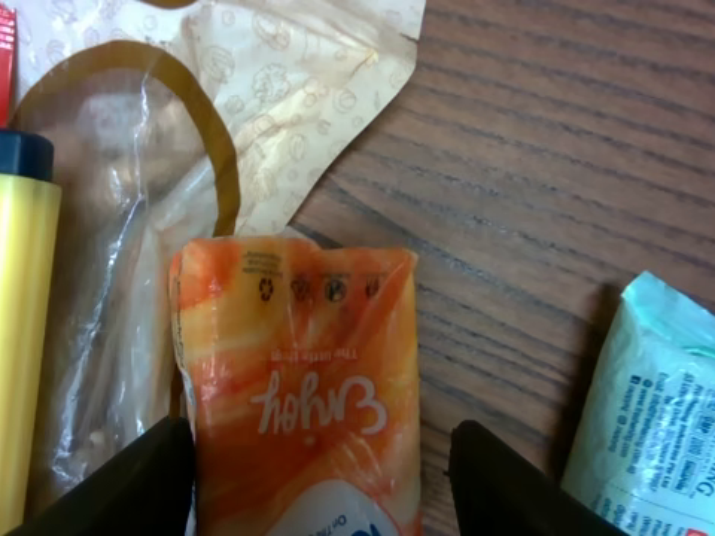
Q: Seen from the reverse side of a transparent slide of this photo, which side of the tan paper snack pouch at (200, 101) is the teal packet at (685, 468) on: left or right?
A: Left.
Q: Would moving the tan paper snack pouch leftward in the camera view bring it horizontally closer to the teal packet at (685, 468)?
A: No.
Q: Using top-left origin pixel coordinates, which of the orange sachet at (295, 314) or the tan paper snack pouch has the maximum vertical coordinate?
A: The orange sachet.
